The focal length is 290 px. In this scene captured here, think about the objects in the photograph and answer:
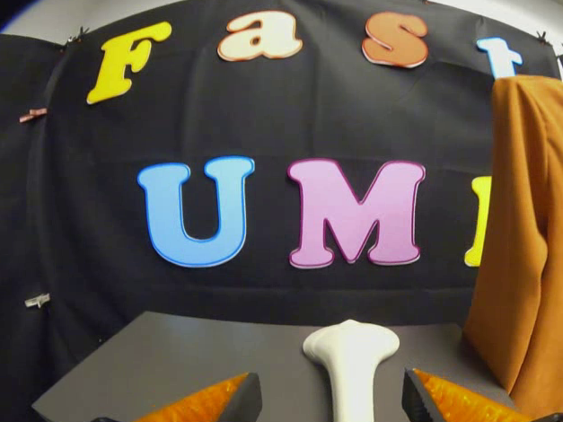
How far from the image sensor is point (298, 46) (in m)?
0.725

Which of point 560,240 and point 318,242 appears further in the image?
point 318,242

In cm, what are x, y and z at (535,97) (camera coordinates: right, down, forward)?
(26.3, -16.4, 20.9)

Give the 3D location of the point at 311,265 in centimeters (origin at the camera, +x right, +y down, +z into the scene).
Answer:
(7.6, 16.3, 75.8)

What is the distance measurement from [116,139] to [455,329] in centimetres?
98.8

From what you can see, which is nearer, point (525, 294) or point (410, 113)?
point (525, 294)

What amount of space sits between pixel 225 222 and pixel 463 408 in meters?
0.729

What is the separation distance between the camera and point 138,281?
0.801m

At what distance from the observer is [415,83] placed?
0.714 m

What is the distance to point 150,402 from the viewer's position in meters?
0.242

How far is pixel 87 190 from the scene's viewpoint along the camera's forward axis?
786 mm

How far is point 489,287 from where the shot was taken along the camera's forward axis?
26.4 centimetres

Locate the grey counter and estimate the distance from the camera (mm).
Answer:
[183,358], 333 mm

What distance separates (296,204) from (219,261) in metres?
0.272

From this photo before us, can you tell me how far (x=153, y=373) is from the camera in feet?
0.978

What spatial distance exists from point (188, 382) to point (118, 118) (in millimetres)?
835

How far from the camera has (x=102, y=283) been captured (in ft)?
2.666

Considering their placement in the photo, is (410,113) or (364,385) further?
(410,113)
